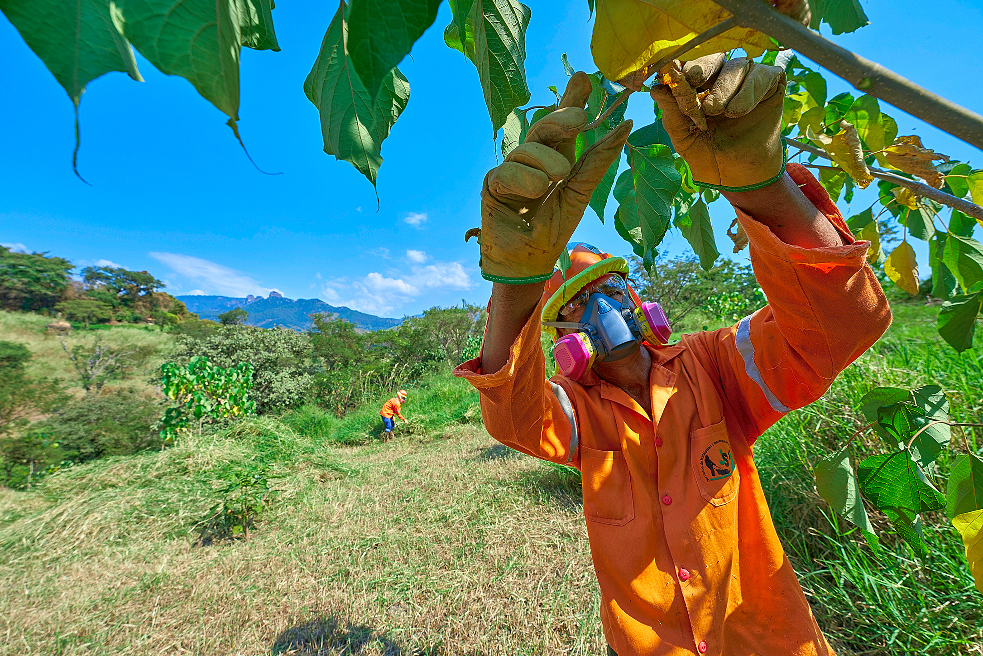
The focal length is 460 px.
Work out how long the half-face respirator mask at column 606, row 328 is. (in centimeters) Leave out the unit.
17.8
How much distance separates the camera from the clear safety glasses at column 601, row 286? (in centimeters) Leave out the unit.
76.1
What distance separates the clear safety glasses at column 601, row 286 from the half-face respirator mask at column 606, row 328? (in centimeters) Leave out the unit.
9.9
